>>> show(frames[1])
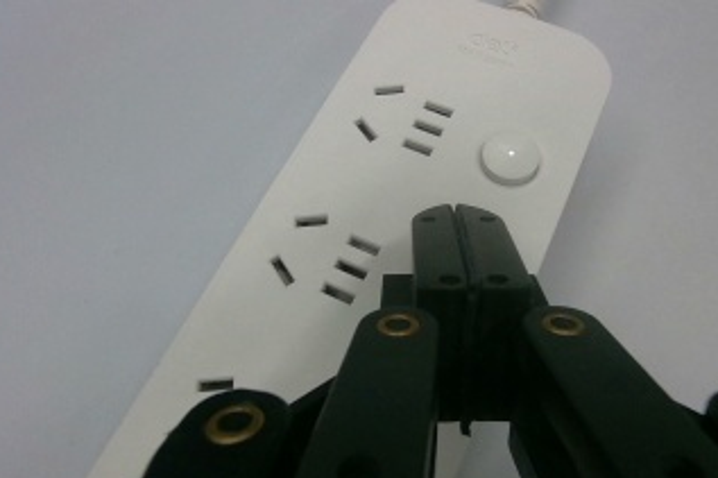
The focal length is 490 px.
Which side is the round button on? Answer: Right
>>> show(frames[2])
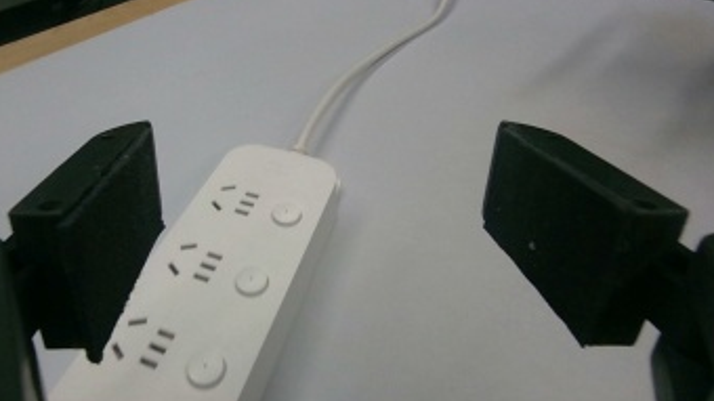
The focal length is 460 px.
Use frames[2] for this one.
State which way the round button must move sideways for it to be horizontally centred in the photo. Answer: Right
